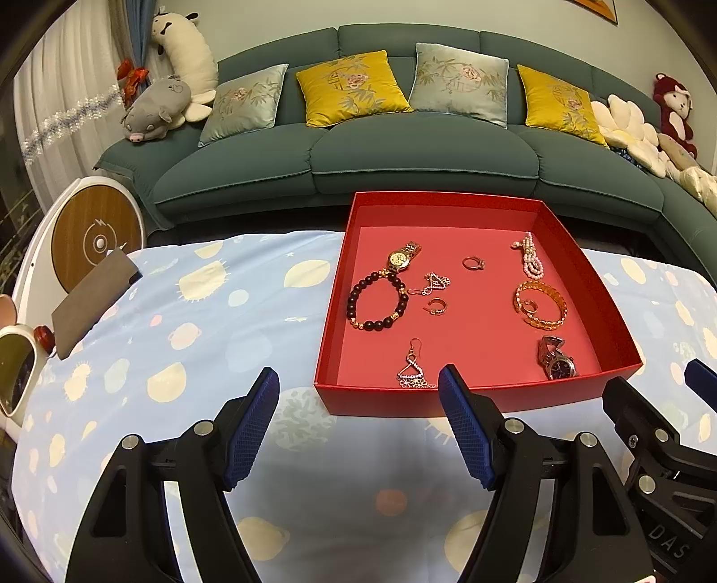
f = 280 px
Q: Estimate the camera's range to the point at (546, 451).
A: Approx. 6.3 cm
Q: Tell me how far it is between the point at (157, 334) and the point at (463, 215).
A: Approx. 38.4 cm
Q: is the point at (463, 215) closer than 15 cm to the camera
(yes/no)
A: No
